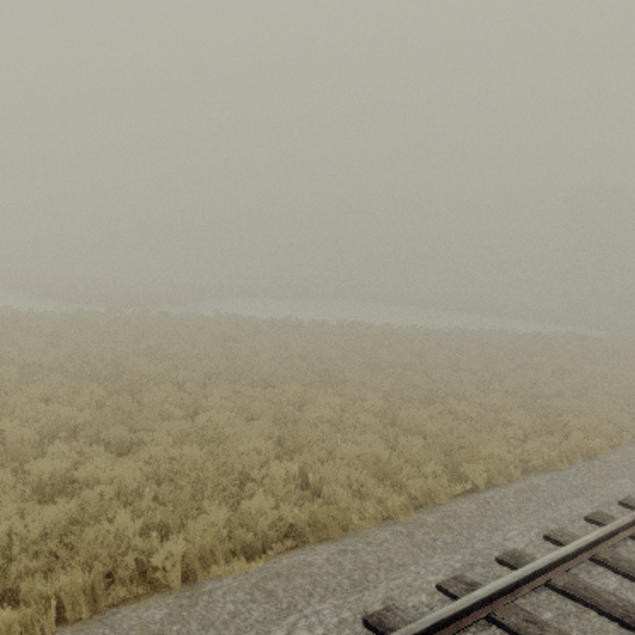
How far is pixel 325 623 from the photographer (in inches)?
192

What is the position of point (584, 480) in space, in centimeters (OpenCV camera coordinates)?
(445, 280, 999)

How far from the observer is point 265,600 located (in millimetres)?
5311

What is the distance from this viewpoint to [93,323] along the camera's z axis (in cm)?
2341

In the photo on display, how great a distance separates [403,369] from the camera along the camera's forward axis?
20.6 meters

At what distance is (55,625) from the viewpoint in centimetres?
498

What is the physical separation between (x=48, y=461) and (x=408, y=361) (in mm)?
15175

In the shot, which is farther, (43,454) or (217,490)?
(43,454)

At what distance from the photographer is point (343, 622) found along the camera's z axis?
4.94 metres

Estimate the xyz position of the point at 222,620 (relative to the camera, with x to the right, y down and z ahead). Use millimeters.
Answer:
(-894, 2799, 4910)

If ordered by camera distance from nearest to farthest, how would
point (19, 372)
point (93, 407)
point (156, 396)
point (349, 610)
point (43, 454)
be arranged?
point (349, 610)
point (43, 454)
point (93, 407)
point (156, 396)
point (19, 372)

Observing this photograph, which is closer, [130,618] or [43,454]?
[130,618]

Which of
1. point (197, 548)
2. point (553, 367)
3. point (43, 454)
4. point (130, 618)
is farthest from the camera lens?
point (553, 367)

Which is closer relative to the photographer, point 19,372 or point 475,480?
point 475,480

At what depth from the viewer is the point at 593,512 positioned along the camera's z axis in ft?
26.4

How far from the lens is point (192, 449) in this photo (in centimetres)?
885

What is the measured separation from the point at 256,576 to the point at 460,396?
12424mm

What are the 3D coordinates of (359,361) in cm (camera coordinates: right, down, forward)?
(140, 166, 2064)

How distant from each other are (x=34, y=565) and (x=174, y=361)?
448 inches

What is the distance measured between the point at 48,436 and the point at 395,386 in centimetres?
982
